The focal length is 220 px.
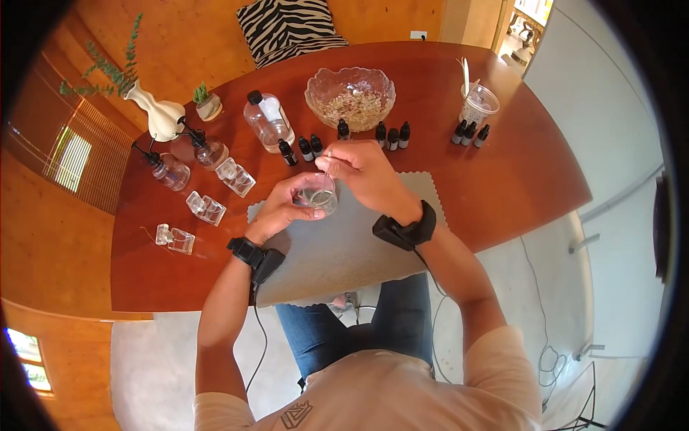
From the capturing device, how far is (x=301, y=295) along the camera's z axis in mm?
387

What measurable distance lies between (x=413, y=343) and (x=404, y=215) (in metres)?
0.40

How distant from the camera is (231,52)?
53.87 inches

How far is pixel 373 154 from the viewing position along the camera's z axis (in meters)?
0.25

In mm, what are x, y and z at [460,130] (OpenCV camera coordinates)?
(272, -205, 380)

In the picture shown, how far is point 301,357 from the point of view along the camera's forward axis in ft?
1.75

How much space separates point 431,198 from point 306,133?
30.6cm

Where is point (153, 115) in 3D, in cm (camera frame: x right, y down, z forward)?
(-55.3, -34.3, 44.4)

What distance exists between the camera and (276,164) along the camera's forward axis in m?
0.47

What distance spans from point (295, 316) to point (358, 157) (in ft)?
1.57

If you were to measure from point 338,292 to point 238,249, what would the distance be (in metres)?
0.20

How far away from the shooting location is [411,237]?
283 mm

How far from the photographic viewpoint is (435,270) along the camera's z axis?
12.57 inches

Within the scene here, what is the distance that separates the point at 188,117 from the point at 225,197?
38.0cm

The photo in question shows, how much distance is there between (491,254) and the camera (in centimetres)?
111.0

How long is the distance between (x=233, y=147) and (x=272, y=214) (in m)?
0.29

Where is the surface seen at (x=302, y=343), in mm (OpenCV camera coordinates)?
(-83, 320, 542)

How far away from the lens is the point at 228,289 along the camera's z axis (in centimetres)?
33.3
